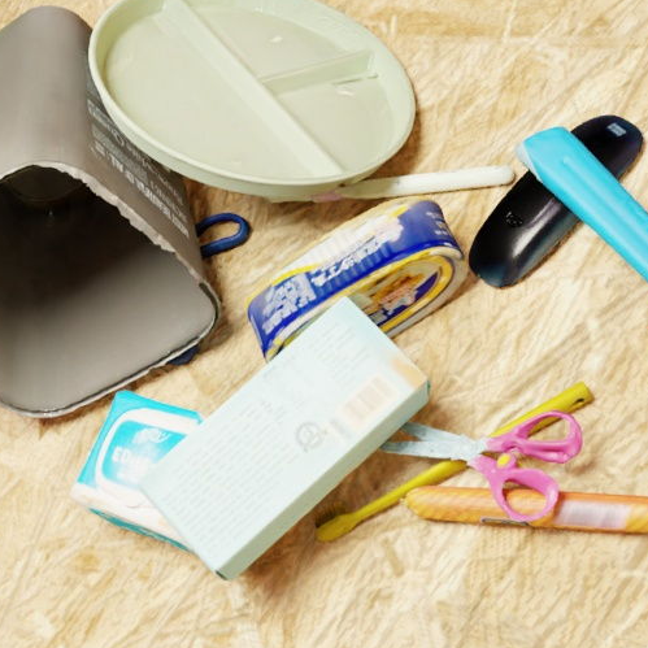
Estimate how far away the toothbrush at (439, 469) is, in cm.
73.0
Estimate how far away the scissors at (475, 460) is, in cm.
70.8
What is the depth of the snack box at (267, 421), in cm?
72.0
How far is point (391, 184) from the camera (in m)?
0.82
